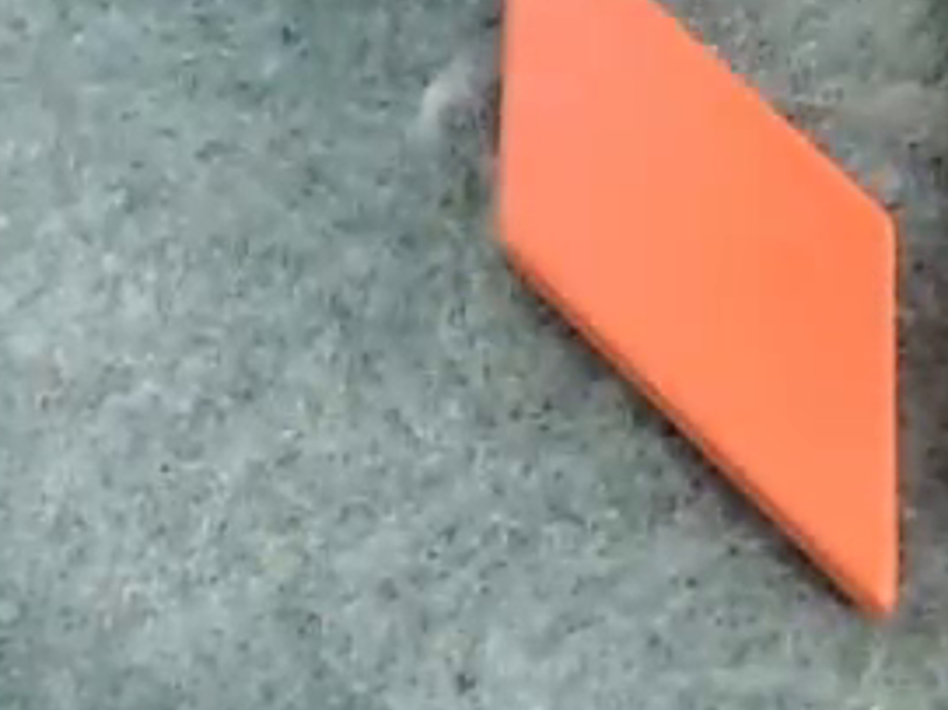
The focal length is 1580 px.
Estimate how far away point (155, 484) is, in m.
0.151
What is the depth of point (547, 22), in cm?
14.2
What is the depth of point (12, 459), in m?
0.153
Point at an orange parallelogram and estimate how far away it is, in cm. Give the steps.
Location: (708, 334)
Edge pixels: (602, 352), (811, 140)
Size in pixels = √((811 − 602)² + (352 − 140)²) = 298 px
Real size ≈ 2.6 cm
Distance from the camera = focal length × real size ÷ size in pixels = 1580 × 2.6 ÷ 298 = 13.8 cm
